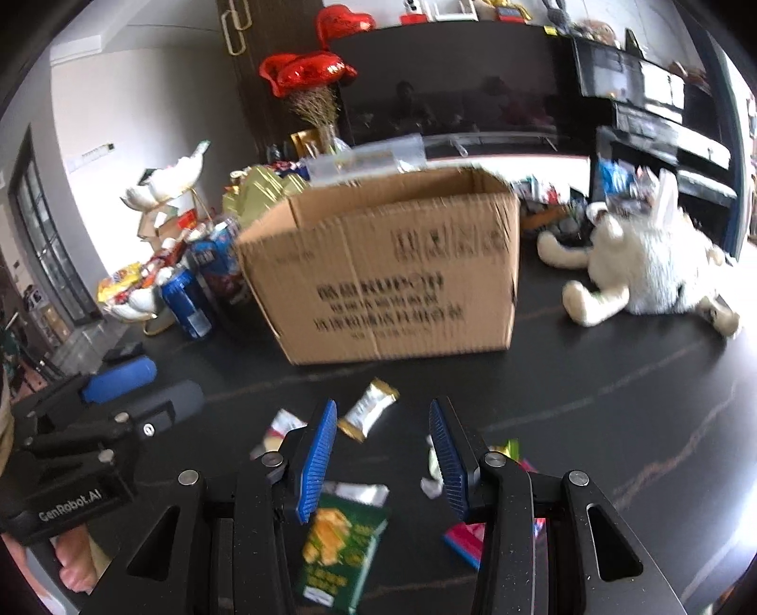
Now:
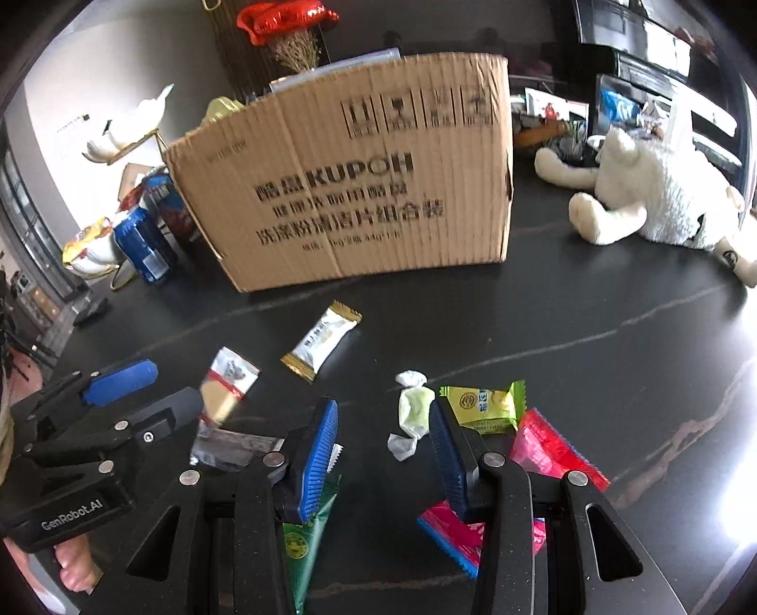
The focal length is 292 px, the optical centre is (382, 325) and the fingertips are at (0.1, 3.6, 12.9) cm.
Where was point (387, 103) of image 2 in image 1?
[427, 236]
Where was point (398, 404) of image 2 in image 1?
[428, 457]
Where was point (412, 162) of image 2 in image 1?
[442, 280]
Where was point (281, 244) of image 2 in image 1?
[334, 332]
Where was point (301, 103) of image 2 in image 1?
[361, 231]
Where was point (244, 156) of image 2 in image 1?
[311, 264]
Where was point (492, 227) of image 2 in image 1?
[500, 324]
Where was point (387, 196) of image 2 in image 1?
[421, 303]
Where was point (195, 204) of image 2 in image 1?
[262, 293]
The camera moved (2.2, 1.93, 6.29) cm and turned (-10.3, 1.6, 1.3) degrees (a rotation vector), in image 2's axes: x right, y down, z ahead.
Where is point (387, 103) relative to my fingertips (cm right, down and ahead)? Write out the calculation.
In image 1: (427, 236)
Lens distortion: too large to triangulate
Depth by eye ≈ 11.9 cm
Right of the camera ≈ 0.3 cm
Down from the camera ≈ -11.5 cm
From the fingertips = (right, down, depth) - fingertips = (0.3, -11.5, 11.9) - (0.1, 3.6, 12.9) = (0.2, -15.1, -1.0) cm
Would closing now pinch that exact spot? no
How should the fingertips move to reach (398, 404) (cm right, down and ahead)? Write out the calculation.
In image 1: (428, 457)
Lens distortion: too large to triangulate
Depth by eye ≈ 16.0 cm
Right of the camera = (x - centre x) × depth / focal length = (398 - 382) × 16.0 / 292 = 0.9 cm
Down from the camera = (y - centre y) × depth / focal length = (404 - 325) × 16.0 / 292 = 4.3 cm
From the fingertips = (right, down, depth) - fingertips = (0.9, 4.3, 16.0) - (0.1, 3.6, 12.9) = (0.8, 0.7, 3.1) cm
Would closing now pinch that exact spot? no
